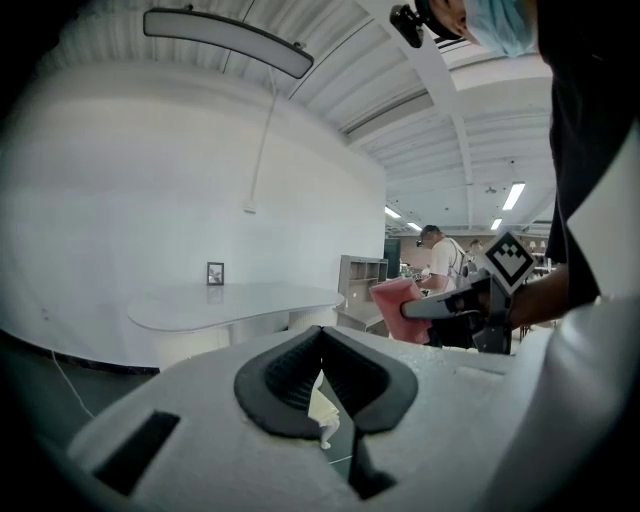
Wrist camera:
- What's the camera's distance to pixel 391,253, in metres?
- around 2.6 m
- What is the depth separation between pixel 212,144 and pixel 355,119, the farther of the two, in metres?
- around 0.6 m
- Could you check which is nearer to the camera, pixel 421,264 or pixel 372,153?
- pixel 372,153
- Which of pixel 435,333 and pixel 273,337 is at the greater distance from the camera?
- pixel 435,333
